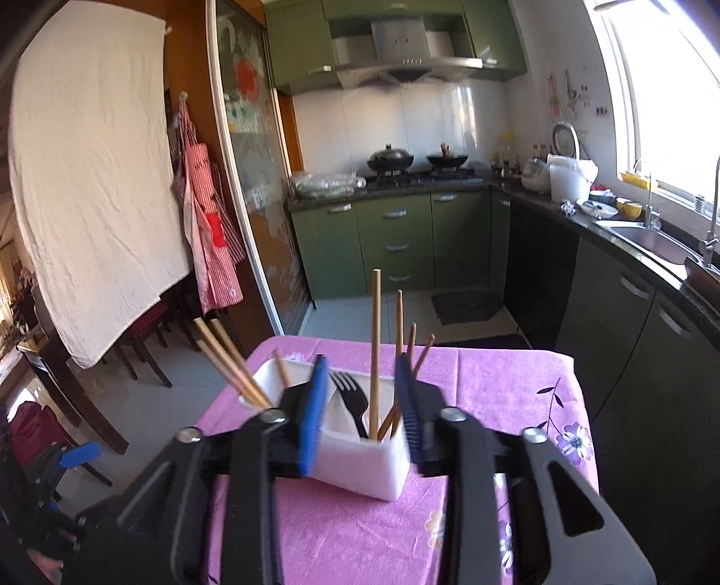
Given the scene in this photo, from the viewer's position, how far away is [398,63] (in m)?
1.232

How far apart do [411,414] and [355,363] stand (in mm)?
391

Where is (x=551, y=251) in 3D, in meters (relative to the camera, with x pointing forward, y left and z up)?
(0.946, -0.812, 0.189)

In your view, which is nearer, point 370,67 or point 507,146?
point 370,67

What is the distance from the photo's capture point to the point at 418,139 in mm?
1839

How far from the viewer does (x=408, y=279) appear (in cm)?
186.3

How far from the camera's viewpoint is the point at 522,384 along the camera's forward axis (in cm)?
35.1

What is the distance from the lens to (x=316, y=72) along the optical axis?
4.327 ft

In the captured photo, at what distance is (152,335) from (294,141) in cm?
211.8

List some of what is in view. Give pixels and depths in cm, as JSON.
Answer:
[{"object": "utensil holder", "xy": [360, 459], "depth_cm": 18.7}, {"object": "black fork", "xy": [349, 396], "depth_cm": 24.0}, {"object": "pink tablecloth", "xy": [495, 387], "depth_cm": 36.1}]

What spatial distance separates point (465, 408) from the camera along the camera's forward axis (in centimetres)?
34.1

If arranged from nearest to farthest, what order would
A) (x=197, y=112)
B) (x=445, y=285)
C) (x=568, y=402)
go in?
(x=568, y=402) < (x=197, y=112) < (x=445, y=285)

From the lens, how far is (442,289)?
6.204 ft

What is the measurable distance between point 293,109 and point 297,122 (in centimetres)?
12.4

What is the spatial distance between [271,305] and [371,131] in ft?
4.889

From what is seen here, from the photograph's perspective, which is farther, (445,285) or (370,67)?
(445,285)

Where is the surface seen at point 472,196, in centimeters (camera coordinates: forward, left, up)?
(153.2, -70.7, 61.7)

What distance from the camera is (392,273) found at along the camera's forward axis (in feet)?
6.057
